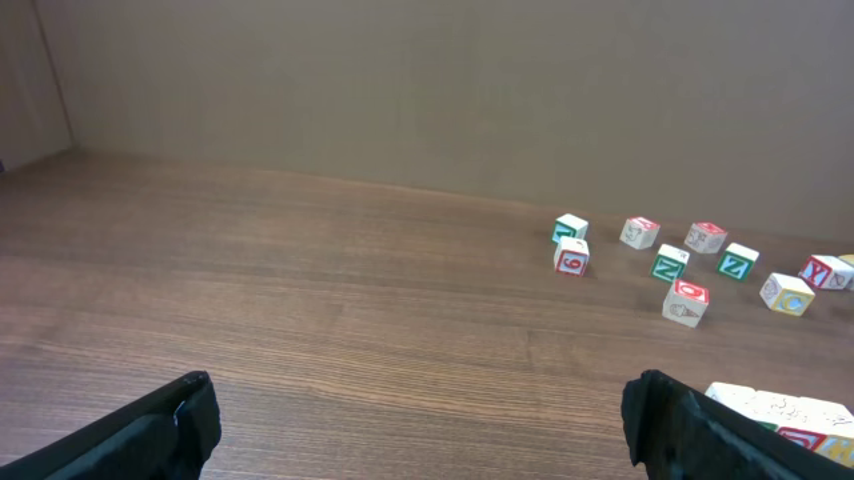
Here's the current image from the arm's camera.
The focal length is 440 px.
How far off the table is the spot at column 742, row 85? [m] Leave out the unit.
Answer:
0.191
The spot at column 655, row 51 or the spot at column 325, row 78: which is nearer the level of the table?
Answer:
spot at column 325, row 78
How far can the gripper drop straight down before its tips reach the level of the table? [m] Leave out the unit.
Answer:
0.171
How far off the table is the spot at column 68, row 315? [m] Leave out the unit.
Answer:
0.000
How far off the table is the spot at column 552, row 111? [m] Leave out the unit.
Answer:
0.129
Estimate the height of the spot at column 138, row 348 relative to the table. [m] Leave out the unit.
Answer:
0.000
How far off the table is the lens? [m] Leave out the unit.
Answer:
0.247
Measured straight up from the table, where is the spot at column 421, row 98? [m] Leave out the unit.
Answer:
0.125
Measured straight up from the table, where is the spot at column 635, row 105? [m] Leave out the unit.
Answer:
0.151
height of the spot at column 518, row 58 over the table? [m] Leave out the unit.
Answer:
0.188
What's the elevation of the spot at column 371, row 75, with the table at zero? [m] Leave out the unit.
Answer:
0.147
